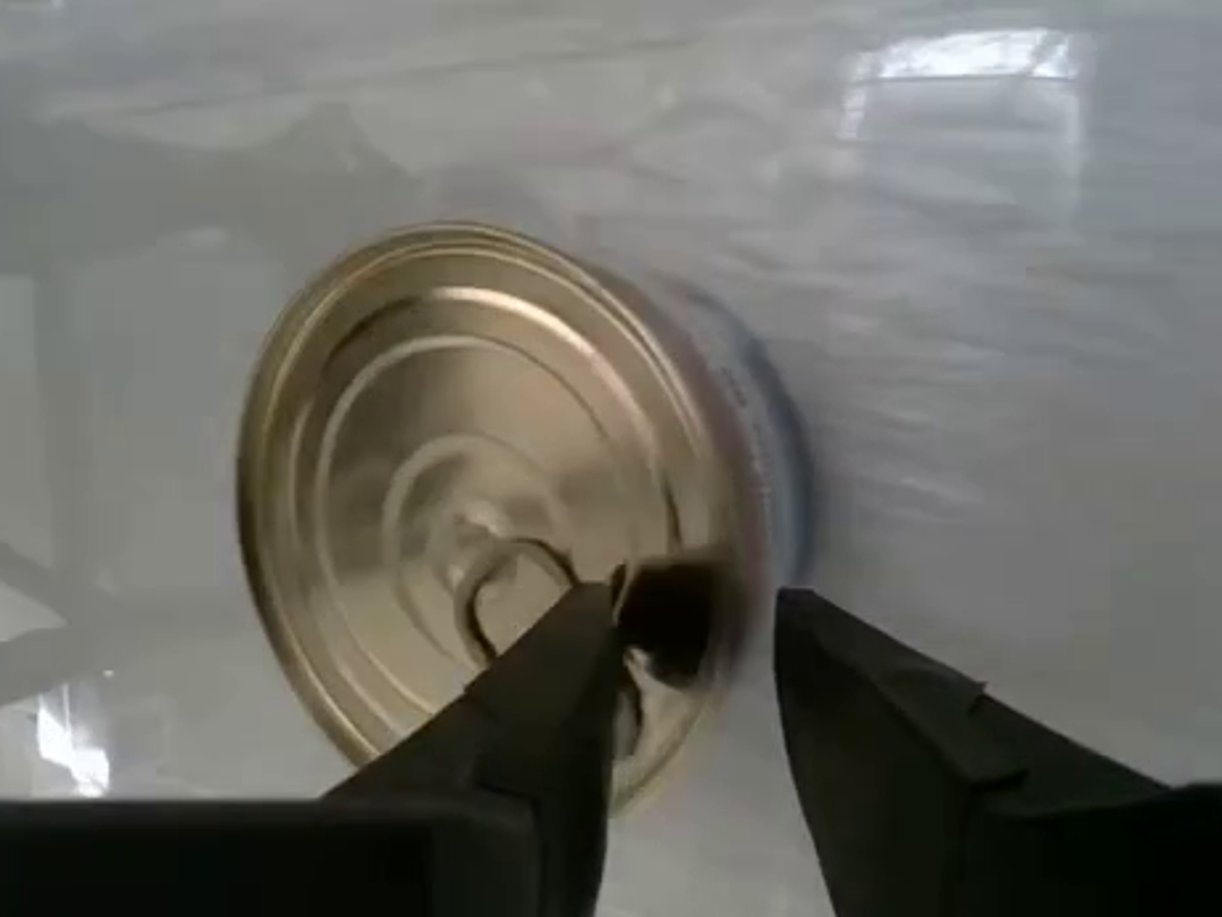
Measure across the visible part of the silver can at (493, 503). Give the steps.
True size ≈ 9.3 cm
Endpoints: (238, 467), (797, 548)
Size in pixels = √((797 − 238)² + (548 − 467)²) = 565 px
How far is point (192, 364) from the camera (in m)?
0.212
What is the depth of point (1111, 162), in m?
0.114
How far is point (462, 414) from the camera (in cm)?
11.9
